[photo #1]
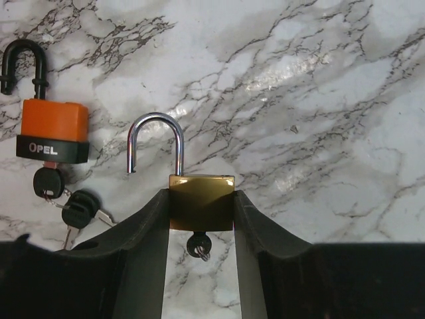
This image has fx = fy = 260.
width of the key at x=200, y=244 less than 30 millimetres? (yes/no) yes
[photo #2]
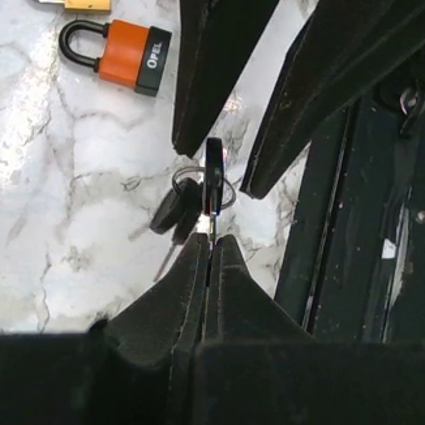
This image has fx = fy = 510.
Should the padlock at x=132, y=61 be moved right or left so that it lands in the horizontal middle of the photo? right
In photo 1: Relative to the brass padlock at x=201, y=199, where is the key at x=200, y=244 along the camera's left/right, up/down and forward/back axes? 1 millimetre left, 28 millimetres down, 10 millimetres forward
